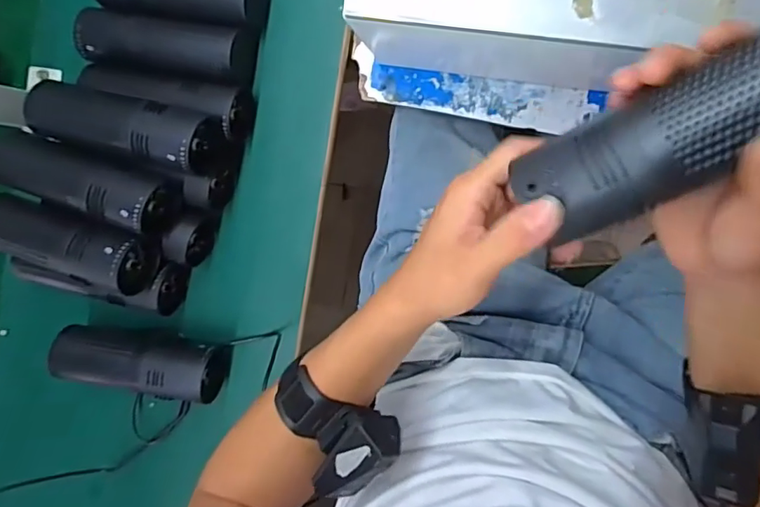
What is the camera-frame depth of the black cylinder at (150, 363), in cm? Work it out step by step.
Edge pixels: (51, 343), (227, 378)
Actual span parallel to the image plane ≈ 18.2 cm
Apparent span = √((227 − 51)² + (378 − 343)²) = 179 px
Focal length ≈ 520 px
Depth = focal length × actual span / apparent span = 520 × 18.2 / 179 = 52.9 cm
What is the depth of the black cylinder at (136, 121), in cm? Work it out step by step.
Edge pixels: (24, 100), (222, 153)
Actual span parallel to the image plane ≈ 18.7 cm
Apparent span = √((222 − 24)² + (153 − 100)²) = 205 px
Depth = focal length × actual span / apparent span = 520 × 18.7 / 205 = 47.4 cm
